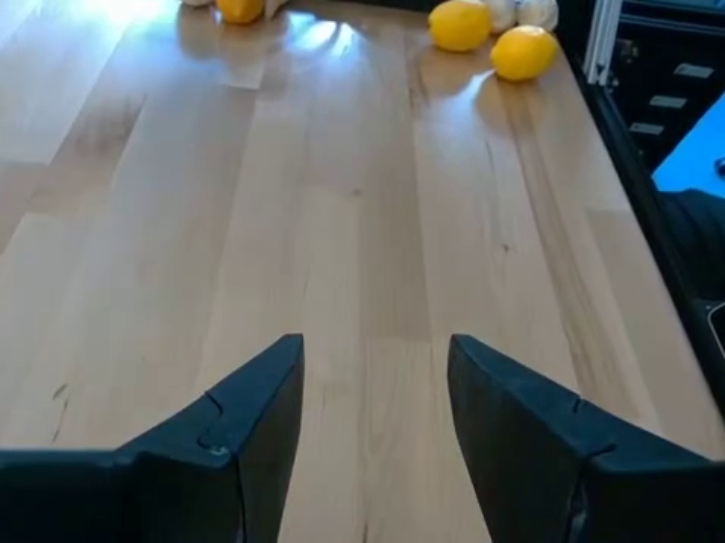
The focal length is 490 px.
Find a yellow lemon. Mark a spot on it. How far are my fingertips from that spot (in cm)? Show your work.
Where the fingertips would meet: at (377, 360), depth ≈ 11.0 cm
Yellow lemon: at (460, 25), depth ≈ 49.3 cm
Forward = object depth - fingertip depth = 49.3 - 11.0 = 38.3 cm
Right of the fingertips ≈ 11.9 cm
Down from the fingertips ≈ -27.1 cm
Straight-line distance = sqrt(forward^2 + right^2 + down^2) = sqrt(38.3^2 + 11.9^2 + (-27.1)^2) = 48.4 cm
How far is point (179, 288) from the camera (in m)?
0.317
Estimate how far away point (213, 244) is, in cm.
34.0
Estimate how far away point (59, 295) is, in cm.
30.4
